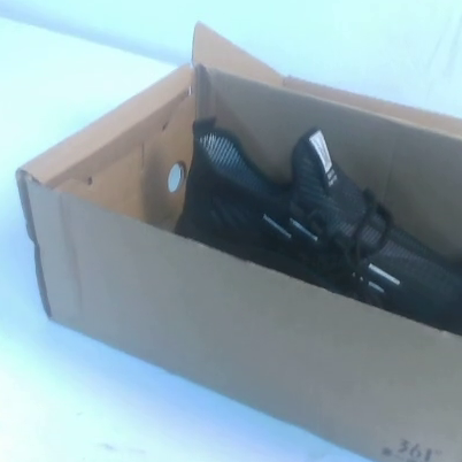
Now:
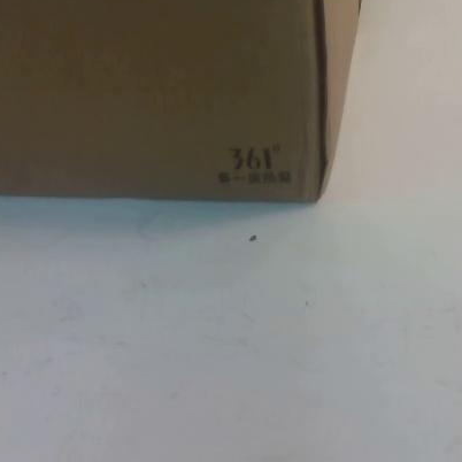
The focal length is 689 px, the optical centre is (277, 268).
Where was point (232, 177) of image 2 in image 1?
[394, 455]
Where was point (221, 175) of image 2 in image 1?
[385, 449]
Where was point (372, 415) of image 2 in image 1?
out of view
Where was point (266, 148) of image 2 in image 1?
[429, 449]
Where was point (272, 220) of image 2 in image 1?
out of view
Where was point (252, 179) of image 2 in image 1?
out of view
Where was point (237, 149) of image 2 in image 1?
[405, 441]
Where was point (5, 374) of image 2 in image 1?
out of view
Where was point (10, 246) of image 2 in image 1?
[208, 443]
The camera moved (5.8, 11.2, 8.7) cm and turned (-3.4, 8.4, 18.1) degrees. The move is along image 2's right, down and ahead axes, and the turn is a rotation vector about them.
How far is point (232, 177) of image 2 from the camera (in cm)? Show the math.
In image 1: (394, 455)
Lens distortion: small
Corrected for the turn = (394, 455) rotated by (3.4, -8.4, -18.1) degrees = (337, 381)
Parallax in y = 381 - 177 = 204 px
Pixels from centre = 381 - 268 = 113 px
Depth = (focal length × move down - pixels from centre × move ahead) / parallax = (689 × 11.2 - 113 × 8.7) / 204 = (7716.8 - 983.1) / 204 = 6733.7 / 204 = 33.0 cm
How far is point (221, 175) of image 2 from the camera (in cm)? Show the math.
In image 1: (385, 449)
Lens distortion: small
Corrected for the turn = (385, 449) rotated by (3.4, -8.4, -18.1) degrees = (327, 378)
Parallax in y = 378 - 175 = 203 px
Pixels from centre = 378 - 268 = 110 px
Depth = (focal length × move down - pixels from centre × move ahead) / parallax = (689 × 11.2 - 110 × 8.7) / 203 = (7716.8 - 957) / 203 = 6759.8 / 203 = 33.3 cm
